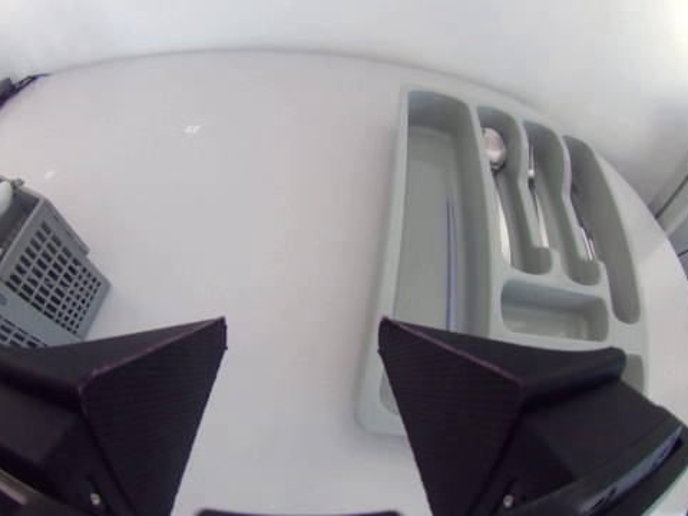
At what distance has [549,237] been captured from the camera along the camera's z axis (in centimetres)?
30.8

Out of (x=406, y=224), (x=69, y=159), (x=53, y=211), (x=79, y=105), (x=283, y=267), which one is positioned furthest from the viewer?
(x=79, y=105)

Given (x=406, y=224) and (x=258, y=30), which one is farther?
(x=258, y=30)

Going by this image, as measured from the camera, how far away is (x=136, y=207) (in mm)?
292

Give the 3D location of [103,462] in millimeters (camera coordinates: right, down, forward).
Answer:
(-42, 39, 39)

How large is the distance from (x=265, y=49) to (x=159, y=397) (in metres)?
0.625

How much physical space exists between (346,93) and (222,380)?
1.307 ft

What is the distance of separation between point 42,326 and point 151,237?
14.2 cm

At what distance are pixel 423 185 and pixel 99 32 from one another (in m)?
0.787

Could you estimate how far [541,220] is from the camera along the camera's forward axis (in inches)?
12.49

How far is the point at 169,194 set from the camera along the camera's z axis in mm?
304

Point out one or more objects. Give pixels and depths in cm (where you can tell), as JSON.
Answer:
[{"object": "spoon", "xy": [496, 144], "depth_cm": 35.1}, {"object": "basket", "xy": [12, 280]}]

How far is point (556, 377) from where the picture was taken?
46 millimetres

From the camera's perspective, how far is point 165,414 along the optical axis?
2.50 inches

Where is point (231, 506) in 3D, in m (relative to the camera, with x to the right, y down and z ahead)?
(-0.070, 0.172, 0.165)

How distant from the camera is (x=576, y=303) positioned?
0.760ft

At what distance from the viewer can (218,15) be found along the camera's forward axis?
0.452m

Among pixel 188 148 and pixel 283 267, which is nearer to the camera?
pixel 283 267
